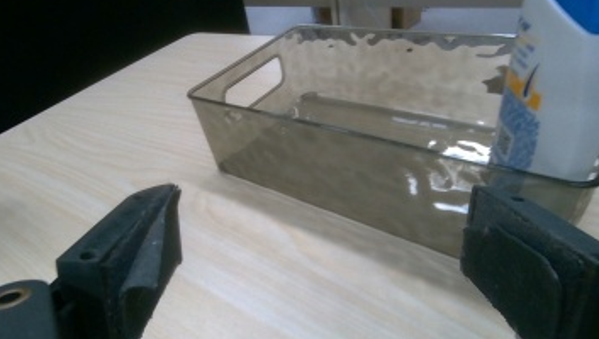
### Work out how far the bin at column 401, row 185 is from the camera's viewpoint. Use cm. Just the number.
21.0

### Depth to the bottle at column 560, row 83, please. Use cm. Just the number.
14.3

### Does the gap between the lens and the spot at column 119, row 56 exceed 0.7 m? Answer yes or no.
yes

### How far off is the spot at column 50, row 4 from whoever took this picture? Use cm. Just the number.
90.9

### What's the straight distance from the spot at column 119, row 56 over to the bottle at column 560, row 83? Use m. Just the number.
1.215

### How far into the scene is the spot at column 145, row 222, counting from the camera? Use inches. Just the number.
3.0

